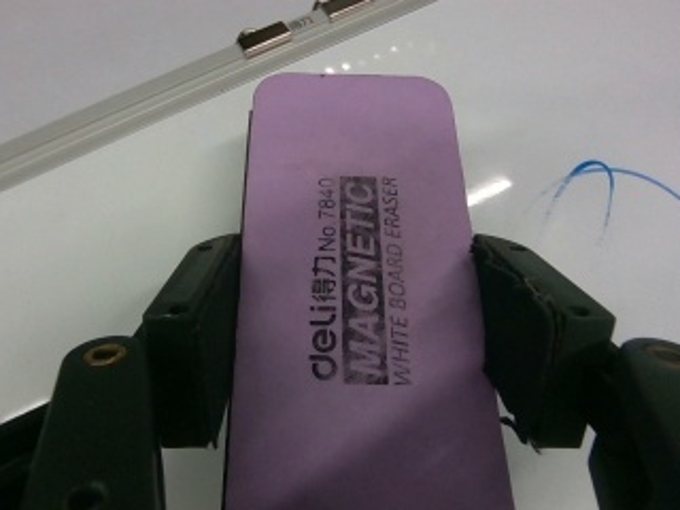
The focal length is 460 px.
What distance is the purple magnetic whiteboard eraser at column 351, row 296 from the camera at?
About 8.7 centimeters
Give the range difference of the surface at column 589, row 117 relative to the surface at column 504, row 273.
About 7.0 centimeters
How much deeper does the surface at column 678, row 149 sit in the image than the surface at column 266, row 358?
About 6.4 centimeters
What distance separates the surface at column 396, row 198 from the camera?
About 9.7 centimeters
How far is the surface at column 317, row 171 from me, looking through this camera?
About 9.8 centimeters
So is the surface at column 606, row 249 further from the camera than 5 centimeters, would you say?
Yep
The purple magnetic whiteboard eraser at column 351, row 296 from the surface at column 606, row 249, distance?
About 8.5 centimeters
